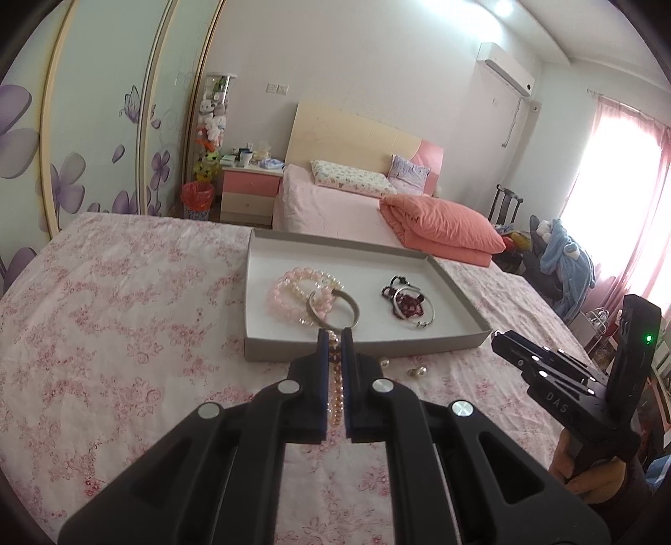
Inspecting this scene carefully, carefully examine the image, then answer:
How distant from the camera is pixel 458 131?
2.18 meters

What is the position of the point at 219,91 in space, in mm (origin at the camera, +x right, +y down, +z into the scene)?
(-854, -1363, 1427)

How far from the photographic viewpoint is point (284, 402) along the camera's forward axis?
6.6 cm

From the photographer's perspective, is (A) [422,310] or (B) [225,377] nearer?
(B) [225,377]

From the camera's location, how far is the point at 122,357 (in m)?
0.17

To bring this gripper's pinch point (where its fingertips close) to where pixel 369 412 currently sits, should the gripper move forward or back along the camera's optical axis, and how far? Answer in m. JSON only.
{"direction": "back", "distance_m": 0.063}

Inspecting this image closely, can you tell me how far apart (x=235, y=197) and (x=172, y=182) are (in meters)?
0.54

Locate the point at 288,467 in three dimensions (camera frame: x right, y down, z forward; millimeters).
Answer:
(-35, 148, 153)

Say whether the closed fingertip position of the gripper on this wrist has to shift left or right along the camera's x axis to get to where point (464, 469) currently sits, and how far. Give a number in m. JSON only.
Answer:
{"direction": "right", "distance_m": 0.032}

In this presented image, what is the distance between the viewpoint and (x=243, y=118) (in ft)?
5.77

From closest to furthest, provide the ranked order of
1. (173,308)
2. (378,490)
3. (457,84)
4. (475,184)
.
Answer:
1. (378,490)
2. (173,308)
3. (457,84)
4. (475,184)

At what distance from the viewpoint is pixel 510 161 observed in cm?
248.1

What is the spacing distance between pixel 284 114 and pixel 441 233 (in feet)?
5.22

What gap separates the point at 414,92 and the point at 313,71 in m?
0.94

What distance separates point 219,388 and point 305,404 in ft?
0.54

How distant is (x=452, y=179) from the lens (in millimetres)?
2500

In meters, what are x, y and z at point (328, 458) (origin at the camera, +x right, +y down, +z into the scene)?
(-0.005, 0.148, 0.168)

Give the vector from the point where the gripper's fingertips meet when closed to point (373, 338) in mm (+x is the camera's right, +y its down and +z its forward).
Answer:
(46, 41, 166)

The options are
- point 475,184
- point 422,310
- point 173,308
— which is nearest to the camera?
point 173,308

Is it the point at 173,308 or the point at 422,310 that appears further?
the point at 422,310

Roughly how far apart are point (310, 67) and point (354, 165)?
98.1 cm

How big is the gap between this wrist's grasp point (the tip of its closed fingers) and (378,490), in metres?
0.14

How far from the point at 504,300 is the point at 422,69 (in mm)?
2368

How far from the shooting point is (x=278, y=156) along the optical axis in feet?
6.66

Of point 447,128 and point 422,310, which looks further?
point 447,128

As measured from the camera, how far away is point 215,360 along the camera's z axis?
213 mm

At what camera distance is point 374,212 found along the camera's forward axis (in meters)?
1.62
